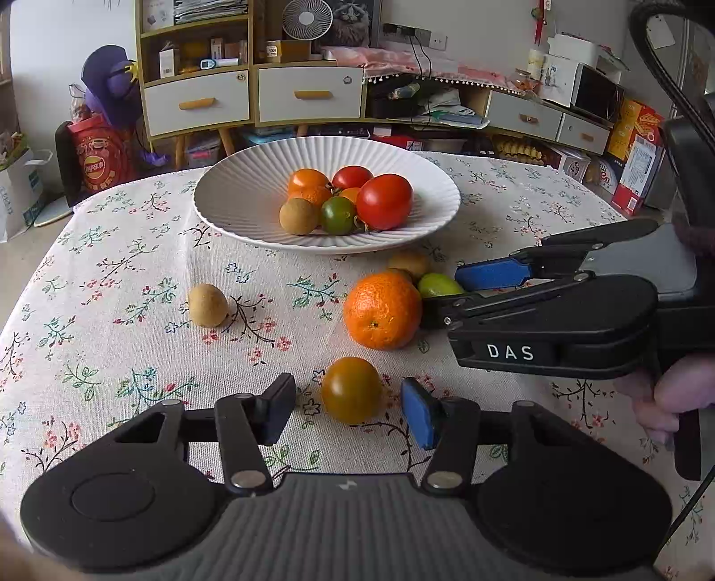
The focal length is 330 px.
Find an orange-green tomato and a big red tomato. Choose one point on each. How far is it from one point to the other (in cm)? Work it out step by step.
Orange-green tomato: pixel (352, 390), depth ≈ 14.3 cm
Big red tomato: pixel (384, 203), depth ≈ 20.5 cm
Gap across the image ≈ 10.5 cm
Depth gap = 20.5 − 14.3 = 6.2 cm
Distance = √(gap across the image² + depth gap²) = √(10.5² + 6.2²) = 12.2 cm
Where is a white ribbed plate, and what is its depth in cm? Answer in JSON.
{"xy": [233, 200], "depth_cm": 24.2}
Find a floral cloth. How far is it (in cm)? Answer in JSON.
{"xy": [111, 322], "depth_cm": 18.4}
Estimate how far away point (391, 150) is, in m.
0.306
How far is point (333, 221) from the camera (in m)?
0.221
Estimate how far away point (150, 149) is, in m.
0.991
